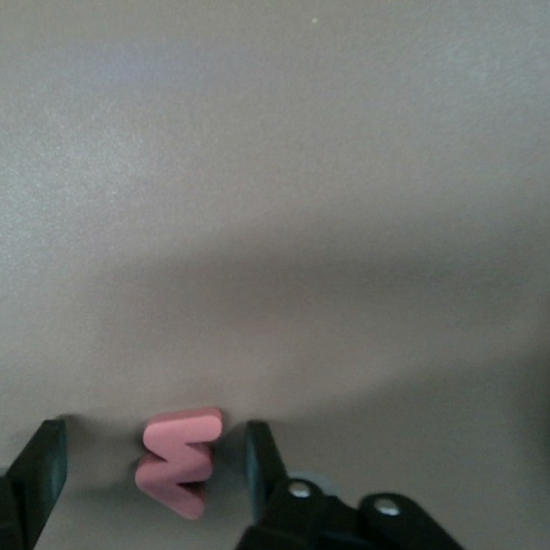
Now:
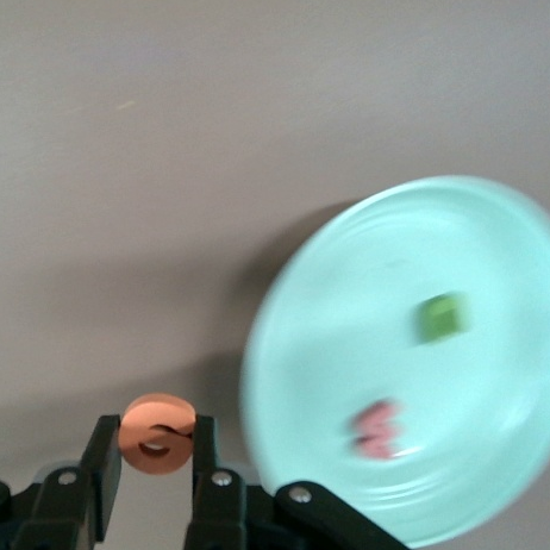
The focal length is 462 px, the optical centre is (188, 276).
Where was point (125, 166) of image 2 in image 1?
[402, 93]
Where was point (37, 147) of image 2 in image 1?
[269, 86]
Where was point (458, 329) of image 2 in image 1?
out of view
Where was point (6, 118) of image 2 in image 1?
[223, 53]
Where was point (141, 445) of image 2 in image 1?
moved
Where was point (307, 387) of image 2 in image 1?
out of view
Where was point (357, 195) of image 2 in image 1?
out of view
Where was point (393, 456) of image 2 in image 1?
out of view
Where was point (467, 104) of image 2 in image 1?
out of view
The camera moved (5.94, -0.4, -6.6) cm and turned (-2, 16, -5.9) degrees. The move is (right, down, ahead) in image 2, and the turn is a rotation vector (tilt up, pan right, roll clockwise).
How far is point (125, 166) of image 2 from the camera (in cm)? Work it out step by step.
In image 1: (402, 93)
Lens distortion: small
Without the rotation = (402, 93) rotated by (2, -16, 5.9) degrees = (278, 106)
Parallax in x = 278 - 125 = 153 px
Pixels from centre = 278 - 188 = 90 px
Depth = (focal length · move right - pixels from centre · move ahead) / parallax = (462 · 5.94 - 90 · (-6.6)) / 153 = (2744.28 - (-594)) / 153 = 3338.28 / 153 = 21.8 cm
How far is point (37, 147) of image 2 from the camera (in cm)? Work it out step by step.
In image 1: (269, 86)
Lens distortion: small
Without the rotation = (269, 86) rotated by (2, -16, 5.9) degrees = (159, 73)
Parallax in x = 159 - 37 = 122 px
Pixels from centre = 159 - 188 = -29 px
Depth = (focal length · move right - pixels from centre · move ahead) / parallax = (462 · 5.94 - (-29) · (-6.6)) / 122 = (2744.28 - 191.4) / 122 = 2552.88 / 122 = 20.9 cm
